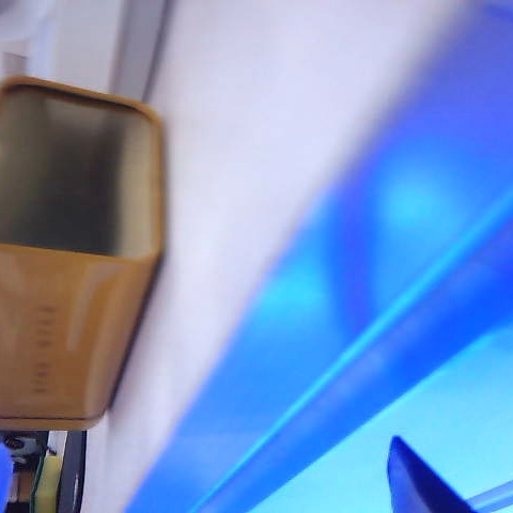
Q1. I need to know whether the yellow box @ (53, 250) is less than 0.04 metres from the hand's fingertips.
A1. No

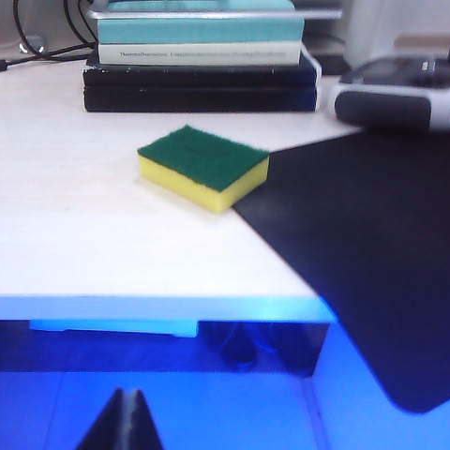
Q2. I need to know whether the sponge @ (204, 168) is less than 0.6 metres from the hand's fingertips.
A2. Yes

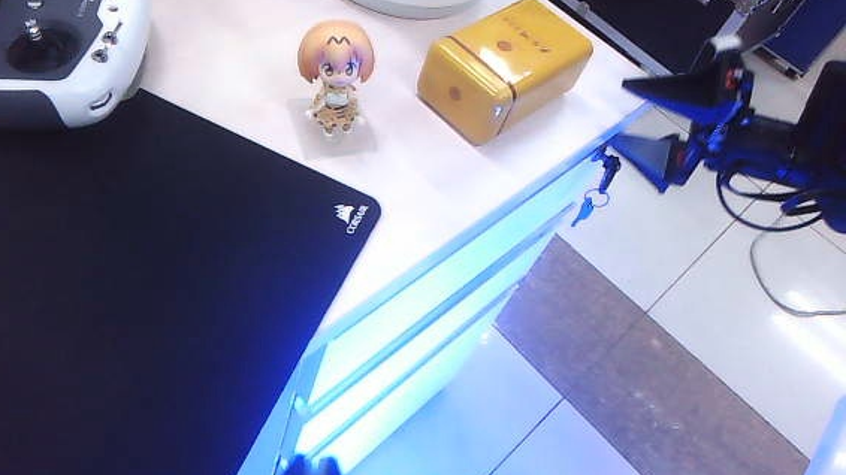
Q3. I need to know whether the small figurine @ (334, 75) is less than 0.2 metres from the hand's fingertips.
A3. No

